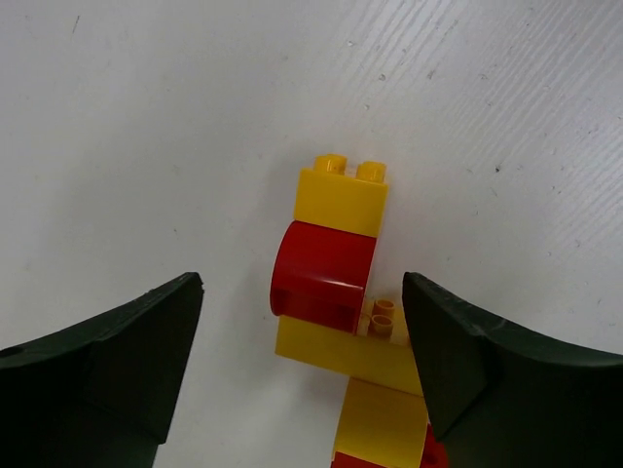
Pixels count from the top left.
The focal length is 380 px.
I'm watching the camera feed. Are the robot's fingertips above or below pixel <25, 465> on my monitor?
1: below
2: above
2
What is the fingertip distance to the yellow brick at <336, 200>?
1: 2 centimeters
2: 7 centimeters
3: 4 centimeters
3
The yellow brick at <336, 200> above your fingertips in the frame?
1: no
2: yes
2
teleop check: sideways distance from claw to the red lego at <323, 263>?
1 centimeter right
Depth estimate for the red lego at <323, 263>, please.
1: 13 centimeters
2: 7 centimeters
1
